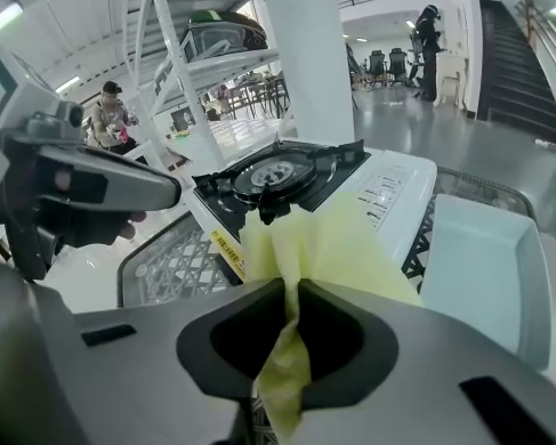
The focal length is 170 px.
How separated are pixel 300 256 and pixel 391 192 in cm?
11.9

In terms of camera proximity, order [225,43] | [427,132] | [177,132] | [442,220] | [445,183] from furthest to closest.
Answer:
1. [177,132]
2. [427,132]
3. [225,43]
4. [445,183]
5. [442,220]

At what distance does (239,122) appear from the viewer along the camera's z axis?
1289 millimetres

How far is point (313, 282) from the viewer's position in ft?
0.339

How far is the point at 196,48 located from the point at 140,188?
31.30 inches

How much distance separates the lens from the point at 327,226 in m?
0.124

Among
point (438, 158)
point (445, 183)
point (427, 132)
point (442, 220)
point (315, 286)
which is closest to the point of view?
point (315, 286)

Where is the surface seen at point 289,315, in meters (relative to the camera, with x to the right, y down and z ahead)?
(0.007, 0.062, 0.109)

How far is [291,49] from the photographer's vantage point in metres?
0.509

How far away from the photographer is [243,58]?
553 millimetres

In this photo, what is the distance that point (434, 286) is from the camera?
151 millimetres

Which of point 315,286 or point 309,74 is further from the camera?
point 309,74

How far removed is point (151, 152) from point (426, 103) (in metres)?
3.915

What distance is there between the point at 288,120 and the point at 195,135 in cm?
109.0

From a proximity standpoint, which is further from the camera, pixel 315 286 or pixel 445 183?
pixel 445 183

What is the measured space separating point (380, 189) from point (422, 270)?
124 millimetres

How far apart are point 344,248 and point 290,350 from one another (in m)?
0.082

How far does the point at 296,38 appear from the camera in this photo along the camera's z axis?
463mm

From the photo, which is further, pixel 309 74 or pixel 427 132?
pixel 427 132

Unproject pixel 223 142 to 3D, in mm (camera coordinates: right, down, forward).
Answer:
(-347, -488, 969)

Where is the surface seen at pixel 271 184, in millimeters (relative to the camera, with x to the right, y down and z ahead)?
(-10, -53, 235)

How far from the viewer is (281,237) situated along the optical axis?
0.119 meters

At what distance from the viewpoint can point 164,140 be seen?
178.1 cm
